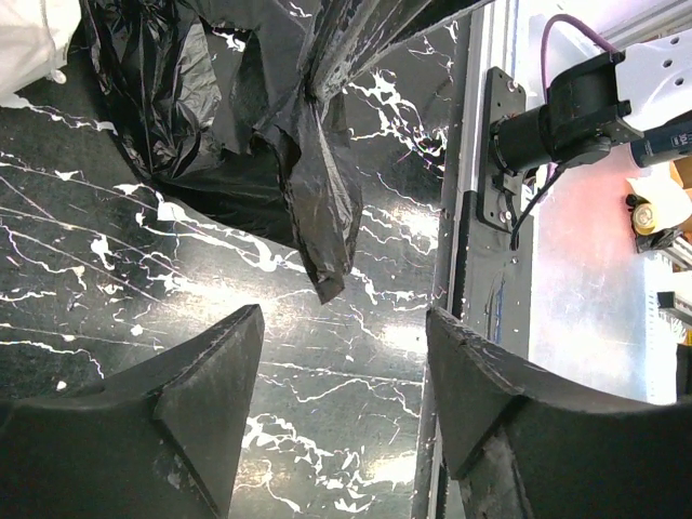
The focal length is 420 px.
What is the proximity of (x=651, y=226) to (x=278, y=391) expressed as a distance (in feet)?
2.24

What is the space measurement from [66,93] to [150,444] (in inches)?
10.77

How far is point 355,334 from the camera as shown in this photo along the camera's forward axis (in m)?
0.36

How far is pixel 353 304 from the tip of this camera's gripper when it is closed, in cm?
21.5

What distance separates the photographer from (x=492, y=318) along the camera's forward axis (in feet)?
1.53

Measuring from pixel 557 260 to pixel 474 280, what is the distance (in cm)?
17.6

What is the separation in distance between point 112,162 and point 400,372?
11.19 inches

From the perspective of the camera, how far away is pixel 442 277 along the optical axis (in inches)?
17.18

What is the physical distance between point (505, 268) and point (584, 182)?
0.25 metres

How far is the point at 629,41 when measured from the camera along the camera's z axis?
0.69 meters

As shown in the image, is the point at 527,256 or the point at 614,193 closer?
the point at 527,256

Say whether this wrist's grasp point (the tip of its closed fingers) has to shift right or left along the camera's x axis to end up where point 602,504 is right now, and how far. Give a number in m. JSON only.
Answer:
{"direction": "right", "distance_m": 0.033}

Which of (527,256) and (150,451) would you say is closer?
(150,451)

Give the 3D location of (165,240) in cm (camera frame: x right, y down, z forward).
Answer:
(-12.1, -1.5, 28.1)

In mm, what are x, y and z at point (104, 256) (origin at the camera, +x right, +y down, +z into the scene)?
(-151, -4, 259)

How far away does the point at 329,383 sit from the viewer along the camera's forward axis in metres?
0.34

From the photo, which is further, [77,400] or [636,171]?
[636,171]

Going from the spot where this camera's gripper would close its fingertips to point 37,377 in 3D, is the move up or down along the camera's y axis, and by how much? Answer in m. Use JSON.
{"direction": "down", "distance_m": 0.045}

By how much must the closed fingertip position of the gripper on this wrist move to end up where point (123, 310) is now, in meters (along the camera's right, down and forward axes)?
(-0.138, 0.010, 0.113)

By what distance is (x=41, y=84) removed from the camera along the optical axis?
0.25 metres

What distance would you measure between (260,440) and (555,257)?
17.41 inches

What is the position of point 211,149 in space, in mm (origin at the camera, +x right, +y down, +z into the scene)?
(-97, -81, 301)

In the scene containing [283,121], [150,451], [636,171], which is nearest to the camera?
[150,451]

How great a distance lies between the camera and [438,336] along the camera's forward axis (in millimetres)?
126

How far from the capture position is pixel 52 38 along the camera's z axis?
0.22 meters

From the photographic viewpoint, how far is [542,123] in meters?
0.44

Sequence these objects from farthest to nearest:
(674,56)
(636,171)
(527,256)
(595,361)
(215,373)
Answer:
(636,171)
(595,361)
(527,256)
(674,56)
(215,373)
